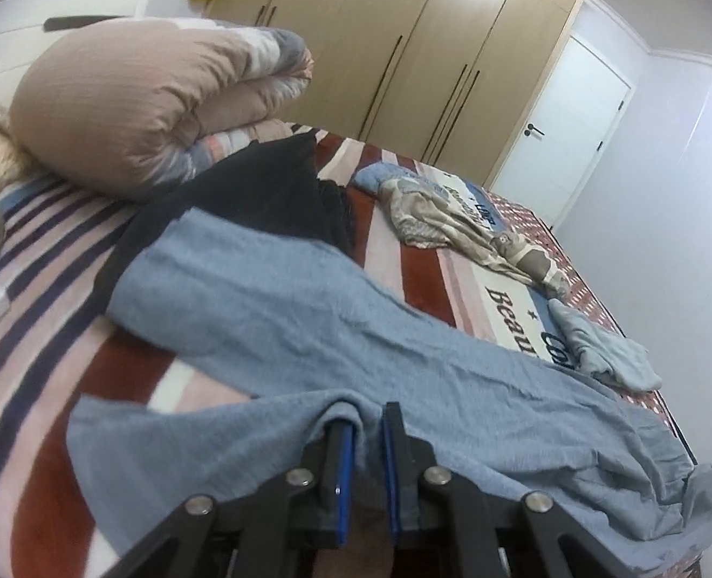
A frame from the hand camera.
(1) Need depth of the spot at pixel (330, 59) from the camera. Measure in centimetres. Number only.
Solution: 160.4
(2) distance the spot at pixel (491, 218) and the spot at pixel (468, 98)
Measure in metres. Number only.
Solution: 1.234
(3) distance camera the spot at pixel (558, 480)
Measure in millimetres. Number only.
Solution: 243
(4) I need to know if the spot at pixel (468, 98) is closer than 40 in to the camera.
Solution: Nope.
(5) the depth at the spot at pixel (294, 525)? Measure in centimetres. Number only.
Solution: 5.8
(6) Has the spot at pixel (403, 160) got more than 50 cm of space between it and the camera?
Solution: Yep.
